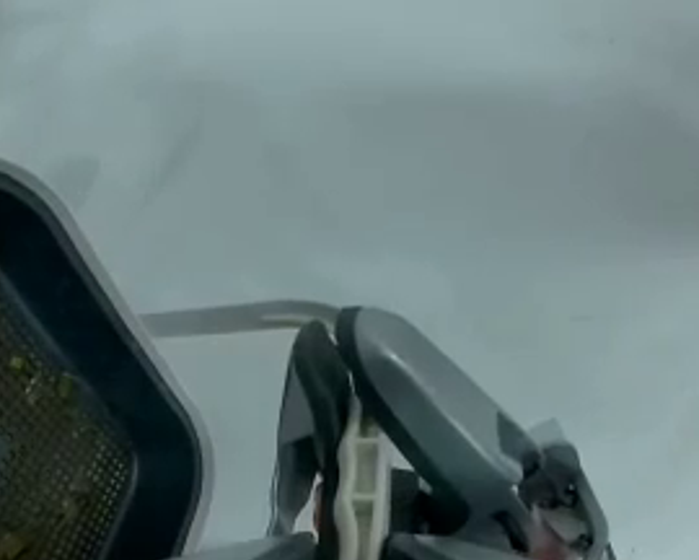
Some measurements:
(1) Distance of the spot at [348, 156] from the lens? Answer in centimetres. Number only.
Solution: 33
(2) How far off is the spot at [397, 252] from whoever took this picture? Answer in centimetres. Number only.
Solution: 34
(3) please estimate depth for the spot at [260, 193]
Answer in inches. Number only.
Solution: 13
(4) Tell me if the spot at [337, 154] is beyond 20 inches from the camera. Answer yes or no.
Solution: no
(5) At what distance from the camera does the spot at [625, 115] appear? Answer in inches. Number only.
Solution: 11
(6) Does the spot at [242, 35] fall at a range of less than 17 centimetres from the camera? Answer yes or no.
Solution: no
